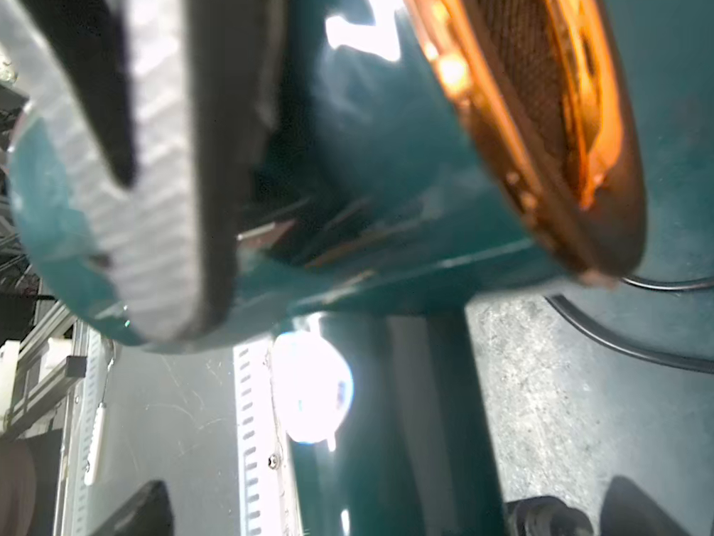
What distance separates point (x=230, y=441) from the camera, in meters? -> Around 0.436m.
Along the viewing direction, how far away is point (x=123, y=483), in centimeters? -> Around 56.6cm.
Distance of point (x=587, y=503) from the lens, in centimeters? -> Around 22.6cm.
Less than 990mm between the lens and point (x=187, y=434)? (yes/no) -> Yes.
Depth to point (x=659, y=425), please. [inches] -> Around 8.3in.
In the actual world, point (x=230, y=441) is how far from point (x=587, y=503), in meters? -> Around 0.305m.
